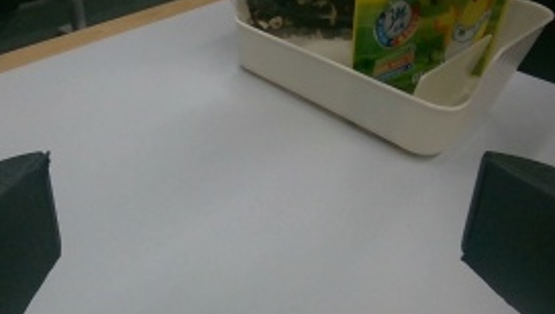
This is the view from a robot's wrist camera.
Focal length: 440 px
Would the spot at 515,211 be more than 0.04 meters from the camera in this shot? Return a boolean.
True
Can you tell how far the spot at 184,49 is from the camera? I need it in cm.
47.0
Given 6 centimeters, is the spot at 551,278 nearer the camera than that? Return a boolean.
False
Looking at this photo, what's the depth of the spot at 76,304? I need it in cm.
22.5
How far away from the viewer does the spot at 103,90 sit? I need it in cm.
39.3
